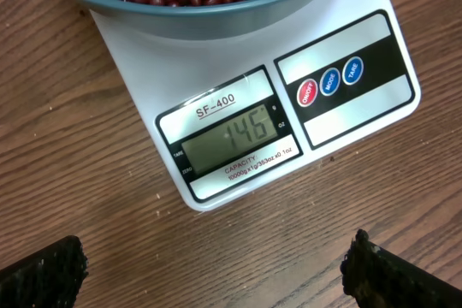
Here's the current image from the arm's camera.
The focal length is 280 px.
> Is the white square digital scale at (332, 128) found on the right side of the jaws from the camera's view? Return a boolean.
true
